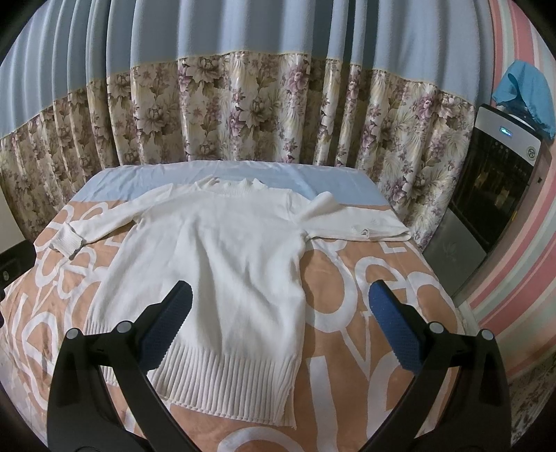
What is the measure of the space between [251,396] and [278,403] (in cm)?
3.3

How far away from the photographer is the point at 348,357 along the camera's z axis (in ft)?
0.771

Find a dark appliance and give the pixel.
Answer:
(487, 194)

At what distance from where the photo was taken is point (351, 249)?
0.406 meters

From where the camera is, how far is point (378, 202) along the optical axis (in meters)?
0.556

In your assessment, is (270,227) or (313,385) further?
(270,227)

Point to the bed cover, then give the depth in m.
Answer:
(361,284), 0.334 m

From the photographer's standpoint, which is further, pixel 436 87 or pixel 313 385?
pixel 436 87

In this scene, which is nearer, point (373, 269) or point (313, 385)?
point (313, 385)

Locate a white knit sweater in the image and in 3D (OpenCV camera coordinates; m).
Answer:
[222, 264], at (-0.092, 0.070, 0.345)

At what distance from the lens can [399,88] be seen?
2.151 feet

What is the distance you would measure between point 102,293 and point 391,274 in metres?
0.518

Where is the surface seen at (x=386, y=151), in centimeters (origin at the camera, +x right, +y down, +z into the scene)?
(48.1, -31.9, 83.6)

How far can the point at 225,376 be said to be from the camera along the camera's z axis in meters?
0.201

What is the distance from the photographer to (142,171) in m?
0.621

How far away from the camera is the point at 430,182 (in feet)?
2.493

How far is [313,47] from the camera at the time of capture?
596 millimetres

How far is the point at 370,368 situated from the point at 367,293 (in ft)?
0.430

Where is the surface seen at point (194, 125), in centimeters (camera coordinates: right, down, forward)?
(-35.0, -40.4, 78.0)

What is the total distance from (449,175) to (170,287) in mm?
1014
